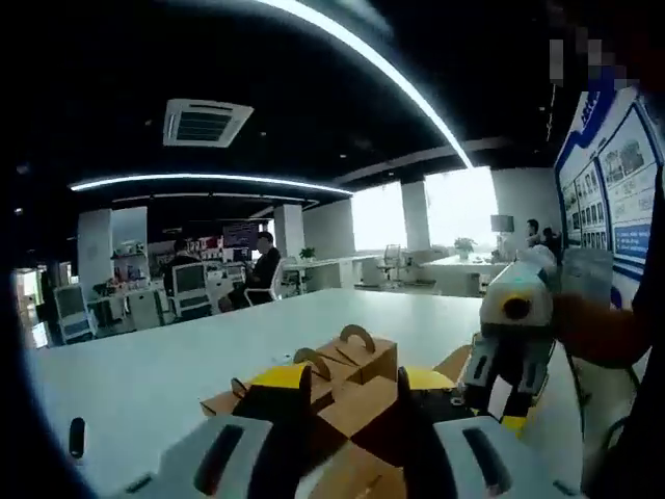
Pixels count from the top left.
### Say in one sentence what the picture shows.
A wide-angle view shows grippers over brown cardboard boxes on a white table in an office with people seated in the background.

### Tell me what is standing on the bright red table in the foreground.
The table is white, with cardboard boxes on it.

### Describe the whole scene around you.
This is an open office with a dark ceiling, curved strip lights and bright windows at the back. A large white table with brown cardboard boxes fills the foreground, with gripper jaws reaching toward them. People are sitting at desks in the background, and display boards hang on the wall to the right.

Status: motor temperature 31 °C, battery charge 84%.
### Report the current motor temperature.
The motor temperature is 31 °C.

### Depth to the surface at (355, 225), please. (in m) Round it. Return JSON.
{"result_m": 5.4}

